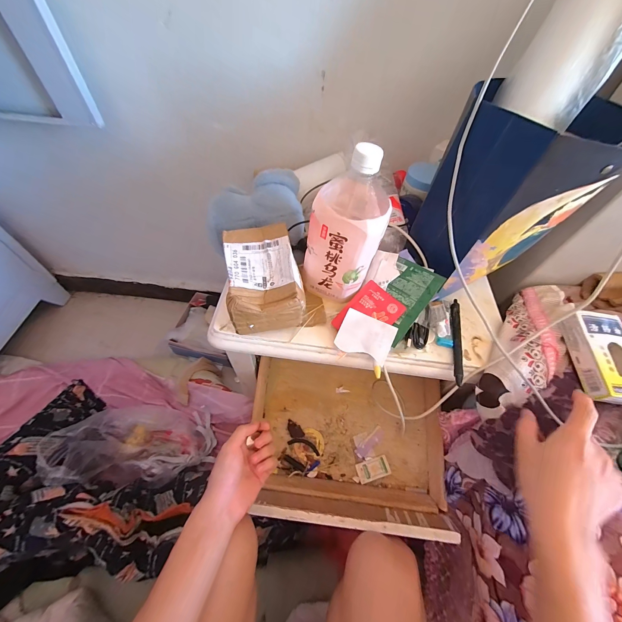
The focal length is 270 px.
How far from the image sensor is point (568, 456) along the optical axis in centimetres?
26.2

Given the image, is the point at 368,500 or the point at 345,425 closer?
the point at 368,500

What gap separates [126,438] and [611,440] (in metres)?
0.857

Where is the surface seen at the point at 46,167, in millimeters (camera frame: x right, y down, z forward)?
(-828, -448, 844)

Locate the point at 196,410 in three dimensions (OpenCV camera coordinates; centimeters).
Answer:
(-29.5, 25.7, 69.6)

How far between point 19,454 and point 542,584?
0.759m

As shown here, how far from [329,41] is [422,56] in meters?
0.144

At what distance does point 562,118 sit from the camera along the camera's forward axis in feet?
1.034

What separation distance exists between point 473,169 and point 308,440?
0.508 metres

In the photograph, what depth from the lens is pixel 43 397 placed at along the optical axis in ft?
2.323

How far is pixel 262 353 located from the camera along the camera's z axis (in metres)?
0.394

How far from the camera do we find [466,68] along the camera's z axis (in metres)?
0.397

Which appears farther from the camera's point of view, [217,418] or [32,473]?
[217,418]

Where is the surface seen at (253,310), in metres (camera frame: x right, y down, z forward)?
(-0.071, -0.001, 0.330)

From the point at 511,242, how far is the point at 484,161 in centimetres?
10.5

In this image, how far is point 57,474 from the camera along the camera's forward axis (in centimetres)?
46.8

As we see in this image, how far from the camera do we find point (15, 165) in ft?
2.473

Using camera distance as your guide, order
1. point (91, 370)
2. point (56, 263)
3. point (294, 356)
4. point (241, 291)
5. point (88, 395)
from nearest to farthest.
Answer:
point (241, 291) < point (294, 356) < point (88, 395) < point (91, 370) < point (56, 263)

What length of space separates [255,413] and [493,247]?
45.6 centimetres

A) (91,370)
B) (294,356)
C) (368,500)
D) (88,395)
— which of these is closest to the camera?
(294,356)

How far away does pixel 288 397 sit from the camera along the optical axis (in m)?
0.552

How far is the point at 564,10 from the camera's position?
0.956ft

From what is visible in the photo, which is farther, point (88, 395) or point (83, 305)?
point (83, 305)
